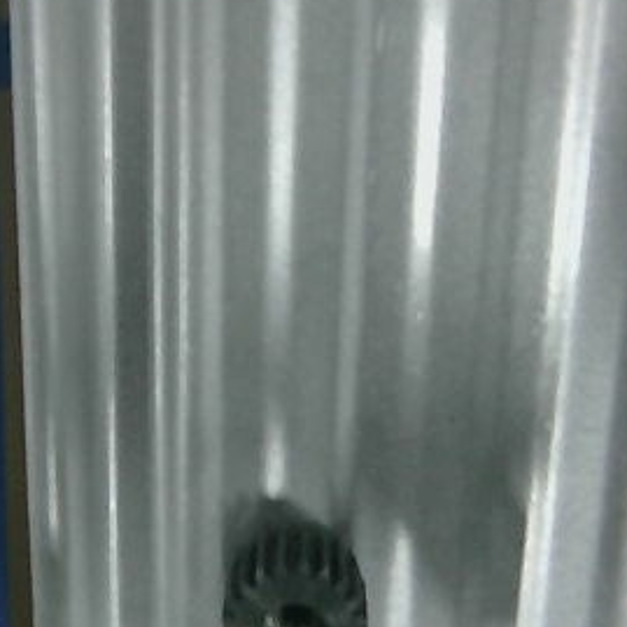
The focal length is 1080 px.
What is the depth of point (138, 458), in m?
0.17
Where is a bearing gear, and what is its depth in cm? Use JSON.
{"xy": [292, 602], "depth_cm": 16.2}
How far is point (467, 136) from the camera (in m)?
0.15
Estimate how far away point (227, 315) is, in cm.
16.0
